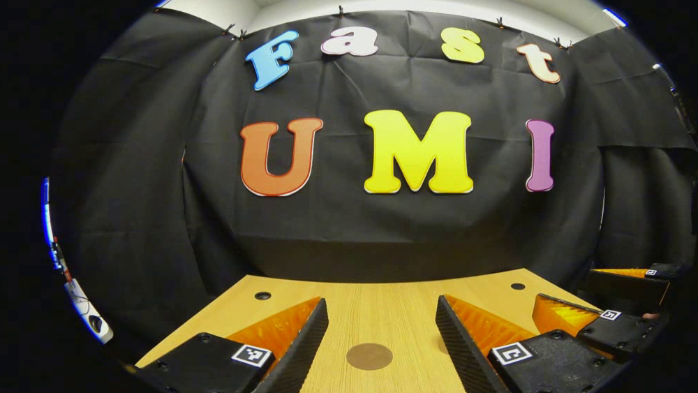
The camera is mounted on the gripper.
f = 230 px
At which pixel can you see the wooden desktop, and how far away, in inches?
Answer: x=387, y=301, 20.4 in
